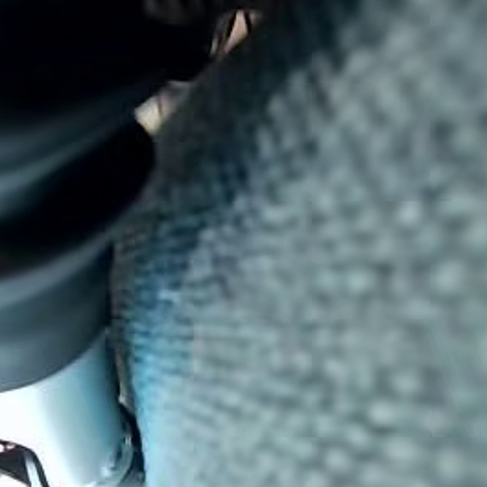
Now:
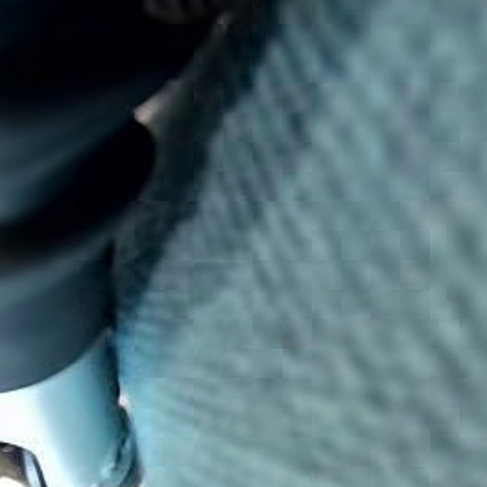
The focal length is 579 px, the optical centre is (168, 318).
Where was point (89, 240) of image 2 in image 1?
on the gripper
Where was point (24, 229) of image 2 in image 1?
on the gripper
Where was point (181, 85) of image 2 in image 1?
on the gripper
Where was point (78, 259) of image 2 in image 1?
on the gripper
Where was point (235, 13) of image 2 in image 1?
on the gripper
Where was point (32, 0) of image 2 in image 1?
on the gripper
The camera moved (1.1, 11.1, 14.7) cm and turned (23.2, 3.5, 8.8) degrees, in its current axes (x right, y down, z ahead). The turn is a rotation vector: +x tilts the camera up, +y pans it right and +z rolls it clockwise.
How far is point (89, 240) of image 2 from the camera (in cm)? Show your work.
In image 1: it moves with the camera, so can't triangulate
Depth ≈ 7.0 cm
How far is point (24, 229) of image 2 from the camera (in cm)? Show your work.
In image 1: it moves with the camera, so can't triangulate
Depth ≈ 6.8 cm
